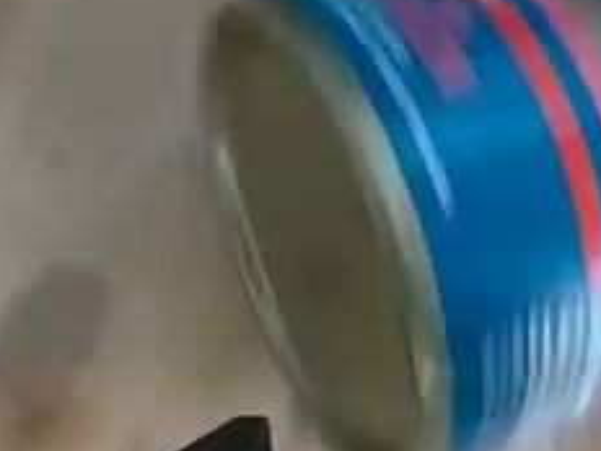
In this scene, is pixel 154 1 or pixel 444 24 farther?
pixel 154 1

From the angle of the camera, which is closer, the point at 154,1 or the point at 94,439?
the point at 94,439

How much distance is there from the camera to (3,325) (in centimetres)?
15.4

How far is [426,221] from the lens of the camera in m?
0.10

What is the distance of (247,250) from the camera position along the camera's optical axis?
15.9 cm

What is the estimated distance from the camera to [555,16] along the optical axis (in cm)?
10.8

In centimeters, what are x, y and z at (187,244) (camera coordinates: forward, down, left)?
(16.8, 0.4, 2.1)

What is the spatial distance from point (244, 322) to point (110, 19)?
2.54 inches

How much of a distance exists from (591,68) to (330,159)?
0.04 metres

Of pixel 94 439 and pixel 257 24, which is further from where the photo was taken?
pixel 94 439

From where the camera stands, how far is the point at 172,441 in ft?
0.52

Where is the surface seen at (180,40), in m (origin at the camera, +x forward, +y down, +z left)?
(0.178, -0.037, 0.023)

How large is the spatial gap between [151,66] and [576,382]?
0.350ft

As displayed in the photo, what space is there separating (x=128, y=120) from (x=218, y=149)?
0.03 metres

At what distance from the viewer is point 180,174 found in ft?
0.56

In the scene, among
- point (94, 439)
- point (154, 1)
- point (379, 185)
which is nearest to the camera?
point (379, 185)

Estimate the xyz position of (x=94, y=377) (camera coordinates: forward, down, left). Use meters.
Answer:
(0.156, 0.028, 0.036)

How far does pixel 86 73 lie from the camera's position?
0.17 meters

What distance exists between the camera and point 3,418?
0.15 m

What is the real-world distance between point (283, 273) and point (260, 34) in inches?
1.85

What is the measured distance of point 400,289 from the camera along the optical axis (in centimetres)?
9.9

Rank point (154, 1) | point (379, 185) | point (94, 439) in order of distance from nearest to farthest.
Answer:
point (379, 185)
point (94, 439)
point (154, 1)
